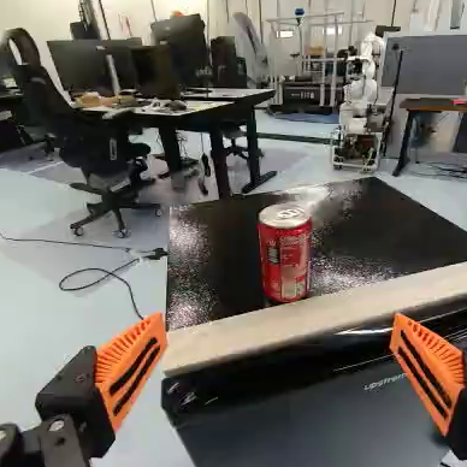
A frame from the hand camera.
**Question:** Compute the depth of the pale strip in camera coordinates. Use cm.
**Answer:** 32.2

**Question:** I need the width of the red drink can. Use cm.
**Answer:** 5.3

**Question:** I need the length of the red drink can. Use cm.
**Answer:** 11.5

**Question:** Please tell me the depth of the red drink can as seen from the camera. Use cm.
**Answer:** 30.0

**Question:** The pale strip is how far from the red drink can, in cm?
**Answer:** 9.9

